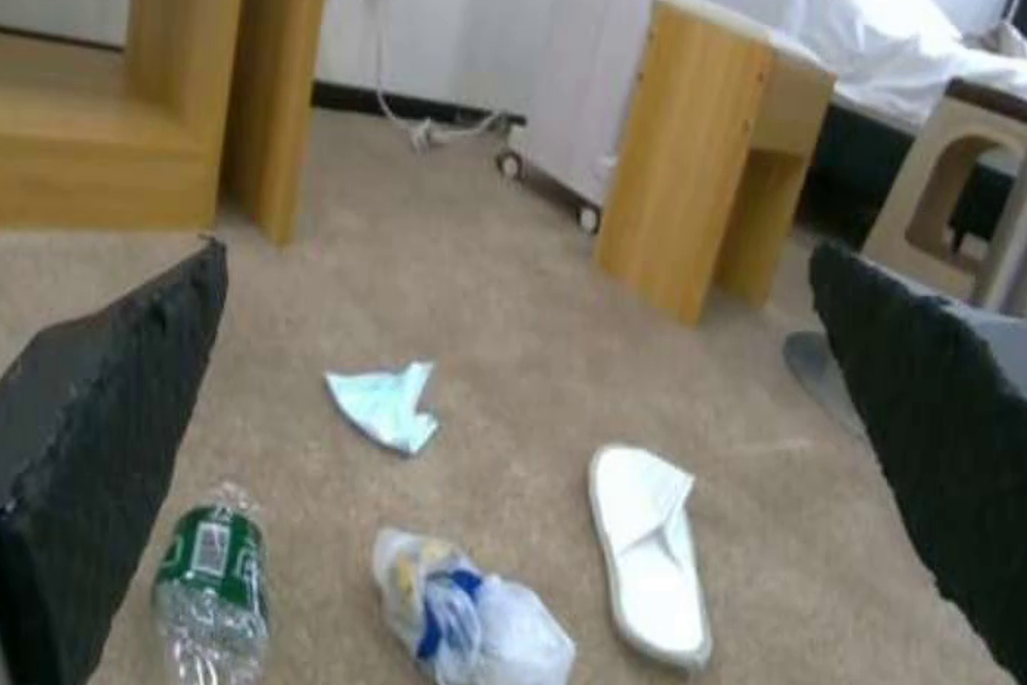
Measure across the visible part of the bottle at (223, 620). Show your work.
True size ≈ 6.8 cm
Edges: (158, 625), (267, 617)
Apparent size = √((267 − 158)² + (625 − 617)²) = 109 px
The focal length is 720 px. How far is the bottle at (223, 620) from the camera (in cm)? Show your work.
Depth = focal length × true size ÷ apparent size = 720 × 6.8 ÷ 109 = 44.9 cm
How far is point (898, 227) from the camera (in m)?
1.741
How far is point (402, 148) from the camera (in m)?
1.709
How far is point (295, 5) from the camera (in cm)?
96.8
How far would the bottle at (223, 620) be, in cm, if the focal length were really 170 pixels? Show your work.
Depth = focal length × true size ÷ apparent size = 170 × 6.8 ÷ 109 = 10.6 cm
